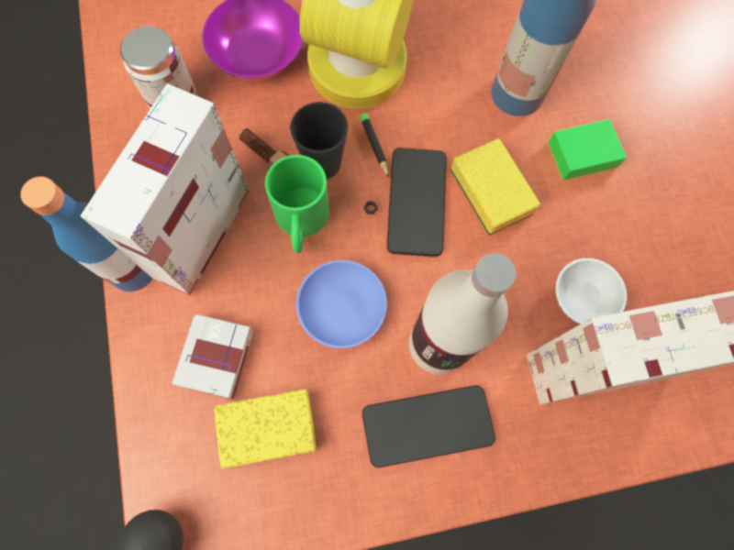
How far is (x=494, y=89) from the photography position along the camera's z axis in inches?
31.82

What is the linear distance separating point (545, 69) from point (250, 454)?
0.58m

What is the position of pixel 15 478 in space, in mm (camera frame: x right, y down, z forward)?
(-839, 487, 1391)

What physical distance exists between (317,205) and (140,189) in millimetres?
209

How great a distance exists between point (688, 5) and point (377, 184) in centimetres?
56.0

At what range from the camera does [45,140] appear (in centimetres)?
165.3

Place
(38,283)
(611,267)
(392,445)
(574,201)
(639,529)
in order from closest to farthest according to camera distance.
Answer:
(392,445)
(611,267)
(574,201)
(639,529)
(38,283)

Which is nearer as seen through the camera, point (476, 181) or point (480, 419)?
point (480, 419)

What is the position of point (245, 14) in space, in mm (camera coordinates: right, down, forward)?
(-174, -374, 835)

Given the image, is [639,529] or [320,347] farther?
[639,529]

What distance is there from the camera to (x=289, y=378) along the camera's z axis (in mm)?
707

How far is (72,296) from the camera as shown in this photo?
1523mm

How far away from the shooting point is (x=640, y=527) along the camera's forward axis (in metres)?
1.39

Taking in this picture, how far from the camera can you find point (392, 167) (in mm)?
784

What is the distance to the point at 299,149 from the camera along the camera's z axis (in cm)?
71.1

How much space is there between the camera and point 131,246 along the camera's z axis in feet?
1.88

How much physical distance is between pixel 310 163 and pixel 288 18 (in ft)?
0.87
